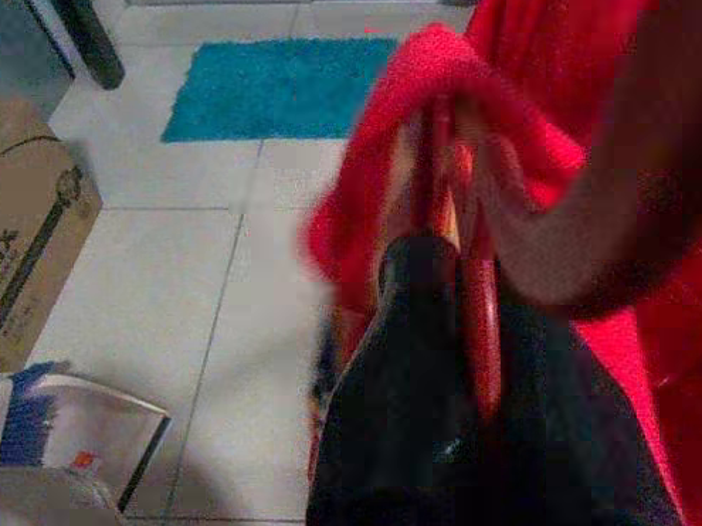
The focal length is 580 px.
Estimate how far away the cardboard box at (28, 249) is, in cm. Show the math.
True size: about 38.8 cm
Edges: (28, 101), (28, 357)
Apparent size = 357 - 101 = 256 px
Depth = focal length * true size / apparent size = 580 * 38.8 / 256 = 87.9 cm
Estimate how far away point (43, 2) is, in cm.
108.9
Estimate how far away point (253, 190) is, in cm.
105.7
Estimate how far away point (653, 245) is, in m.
0.061
